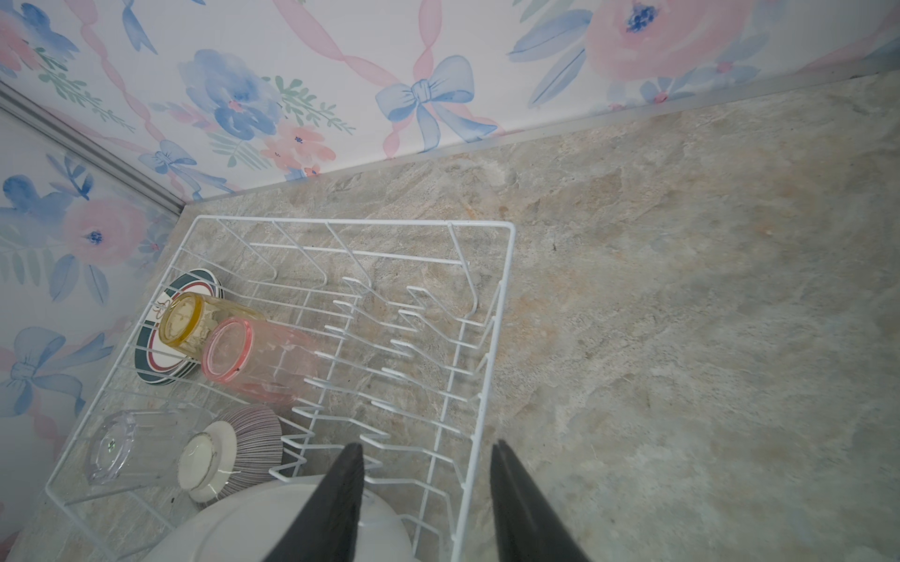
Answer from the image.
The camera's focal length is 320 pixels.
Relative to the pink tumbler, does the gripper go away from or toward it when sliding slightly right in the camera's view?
away from

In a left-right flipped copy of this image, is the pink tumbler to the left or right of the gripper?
right

